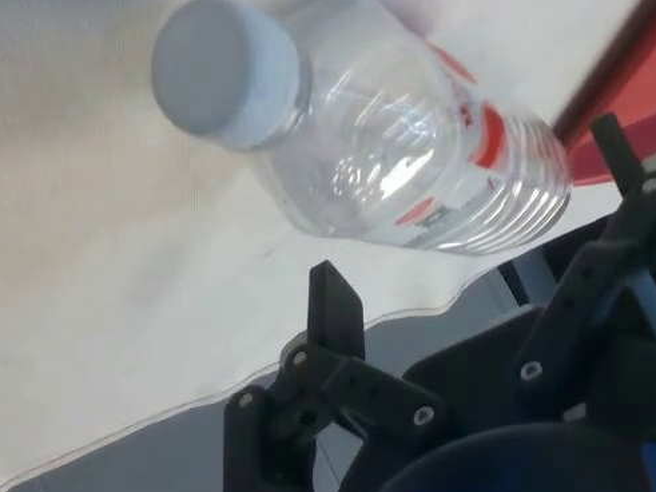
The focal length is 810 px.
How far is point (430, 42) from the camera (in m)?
0.296
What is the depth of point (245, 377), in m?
0.654
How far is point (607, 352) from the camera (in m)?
0.144
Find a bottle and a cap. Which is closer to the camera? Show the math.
Bottle: pixel (377, 143), depth ≈ 22.0 cm
Cap: pixel (225, 60), depth ≈ 18.1 cm
Depths: 18.1 < 22.0
Answer: cap
